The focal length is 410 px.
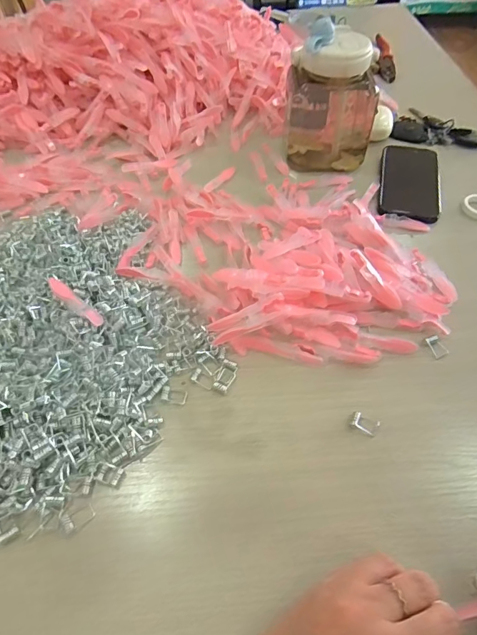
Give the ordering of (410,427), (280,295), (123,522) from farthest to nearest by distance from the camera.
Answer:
(280,295), (410,427), (123,522)

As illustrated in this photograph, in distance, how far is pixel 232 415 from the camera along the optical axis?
1.165 feet

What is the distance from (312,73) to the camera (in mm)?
496

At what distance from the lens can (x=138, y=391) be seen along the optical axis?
36.0 cm

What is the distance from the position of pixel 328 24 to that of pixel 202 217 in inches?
10.49

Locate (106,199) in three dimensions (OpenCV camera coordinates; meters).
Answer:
(-0.170, -0.152, 0.521)

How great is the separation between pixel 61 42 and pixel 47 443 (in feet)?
2.07

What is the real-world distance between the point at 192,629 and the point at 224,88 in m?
0.69

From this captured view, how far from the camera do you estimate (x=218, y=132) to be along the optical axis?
2.127 ft

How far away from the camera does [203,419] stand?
0.35m

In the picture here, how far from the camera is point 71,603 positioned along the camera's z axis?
0.901ft

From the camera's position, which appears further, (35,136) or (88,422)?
(35,136)

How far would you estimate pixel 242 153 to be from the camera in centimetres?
60.4

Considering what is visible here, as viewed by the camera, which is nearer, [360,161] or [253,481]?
[253,481]

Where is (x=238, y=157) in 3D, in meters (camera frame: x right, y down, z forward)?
(-0.001, -0.237, 0.599)

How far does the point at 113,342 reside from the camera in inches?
15.31

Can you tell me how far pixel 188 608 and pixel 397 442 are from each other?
20.3 cm

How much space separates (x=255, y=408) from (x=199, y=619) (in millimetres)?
155

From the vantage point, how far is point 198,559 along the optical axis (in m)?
0.29

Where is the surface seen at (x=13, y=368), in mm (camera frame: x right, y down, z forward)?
(-203, 46, 366)

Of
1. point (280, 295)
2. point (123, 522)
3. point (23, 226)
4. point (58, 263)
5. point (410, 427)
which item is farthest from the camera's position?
point (23, 226)

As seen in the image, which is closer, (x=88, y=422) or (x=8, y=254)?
(x=88, y=422)

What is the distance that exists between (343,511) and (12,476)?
25.6 centimetres
